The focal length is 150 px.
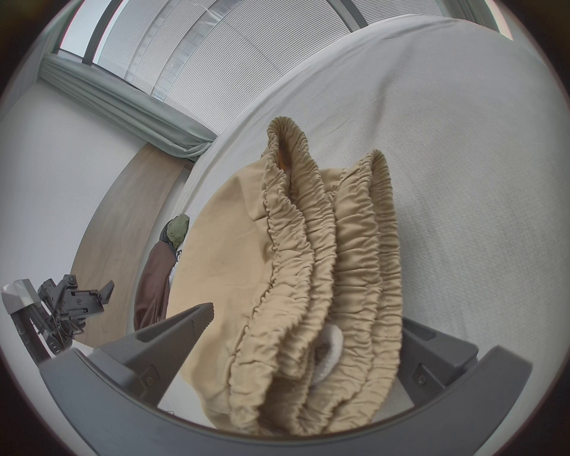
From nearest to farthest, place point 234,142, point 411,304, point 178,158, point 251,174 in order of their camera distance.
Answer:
point 411,304 → point 251,174 → point 234,142 → point 178,158

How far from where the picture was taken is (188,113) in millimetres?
925

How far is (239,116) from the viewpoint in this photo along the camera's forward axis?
0.82 m

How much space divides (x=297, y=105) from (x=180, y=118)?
1.16 metres

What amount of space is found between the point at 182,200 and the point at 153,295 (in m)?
0.56

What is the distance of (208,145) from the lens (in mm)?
1060

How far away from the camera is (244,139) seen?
0.39 meters

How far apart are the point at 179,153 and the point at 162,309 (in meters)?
1.18

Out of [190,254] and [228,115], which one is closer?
[190,254]

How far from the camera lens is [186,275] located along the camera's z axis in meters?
0.15

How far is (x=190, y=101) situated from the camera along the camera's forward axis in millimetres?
845

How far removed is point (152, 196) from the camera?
850 millimetres

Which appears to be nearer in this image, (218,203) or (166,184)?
(218,203)

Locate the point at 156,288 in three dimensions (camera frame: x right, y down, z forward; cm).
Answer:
(-37.2, 17.5, 35.0)

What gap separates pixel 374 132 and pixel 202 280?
0.22 meters

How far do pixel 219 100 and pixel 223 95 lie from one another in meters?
0.05

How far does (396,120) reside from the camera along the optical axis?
100mm

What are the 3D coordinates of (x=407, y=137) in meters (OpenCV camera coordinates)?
(0.097, -0.072, 0.090)

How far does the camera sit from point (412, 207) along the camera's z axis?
0.252ft

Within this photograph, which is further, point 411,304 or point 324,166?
point 324,166

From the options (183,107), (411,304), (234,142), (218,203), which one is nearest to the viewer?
(411,304)

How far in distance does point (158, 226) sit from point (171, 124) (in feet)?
2.48

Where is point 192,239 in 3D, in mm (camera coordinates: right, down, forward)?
(-112, 14, 171)
